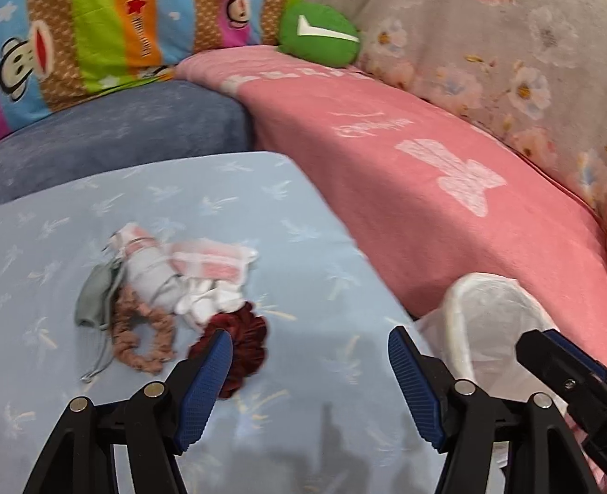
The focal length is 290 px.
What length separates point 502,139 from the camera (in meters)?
0.78

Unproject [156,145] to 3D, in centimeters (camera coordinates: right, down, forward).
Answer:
(-32.2, -22.3, 54.1)

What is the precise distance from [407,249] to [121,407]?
1.553 ft

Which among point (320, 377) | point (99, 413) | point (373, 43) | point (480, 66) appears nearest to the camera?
point (99, 413)

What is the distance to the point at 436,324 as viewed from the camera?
0.30 m

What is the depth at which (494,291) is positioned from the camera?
1.166 feet

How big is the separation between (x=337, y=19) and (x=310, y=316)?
1.22 meters

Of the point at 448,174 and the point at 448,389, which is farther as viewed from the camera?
the point at 448,174

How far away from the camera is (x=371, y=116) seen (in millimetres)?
608

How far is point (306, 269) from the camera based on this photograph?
12.50 inches

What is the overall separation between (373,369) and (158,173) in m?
0.40

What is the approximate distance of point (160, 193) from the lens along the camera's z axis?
1.180 ft

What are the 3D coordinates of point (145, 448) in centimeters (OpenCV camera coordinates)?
(-4.0, 5.0, 5.0)

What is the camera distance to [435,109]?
2.753 feet

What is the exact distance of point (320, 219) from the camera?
14.96 inches

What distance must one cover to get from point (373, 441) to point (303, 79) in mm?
843

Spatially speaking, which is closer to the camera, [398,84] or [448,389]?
[448,389]

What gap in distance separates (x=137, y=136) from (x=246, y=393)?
560 millimetres

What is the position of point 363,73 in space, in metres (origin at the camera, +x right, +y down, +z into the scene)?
(0.252, -0.749, 1.052)

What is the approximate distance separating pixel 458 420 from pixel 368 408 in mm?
181

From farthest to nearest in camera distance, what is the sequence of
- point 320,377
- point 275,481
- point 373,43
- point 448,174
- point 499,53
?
point 373,43
point 499,53
point 448,174
point 320,377
point 275,481

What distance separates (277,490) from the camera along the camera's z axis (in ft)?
0.52

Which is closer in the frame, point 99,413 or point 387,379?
point 99,413
